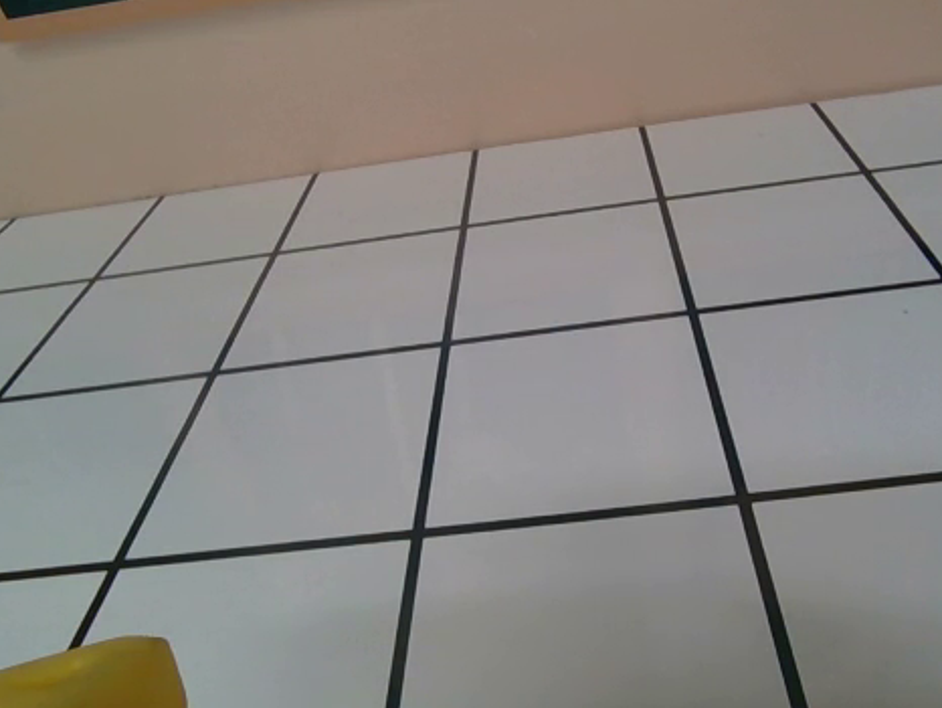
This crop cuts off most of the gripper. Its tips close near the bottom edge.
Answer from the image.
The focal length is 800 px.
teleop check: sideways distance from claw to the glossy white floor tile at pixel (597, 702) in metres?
right: 0.009 meters
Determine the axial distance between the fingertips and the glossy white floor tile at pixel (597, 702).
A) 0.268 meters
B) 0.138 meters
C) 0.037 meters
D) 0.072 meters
D
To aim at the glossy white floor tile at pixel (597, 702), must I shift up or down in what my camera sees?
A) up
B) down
B
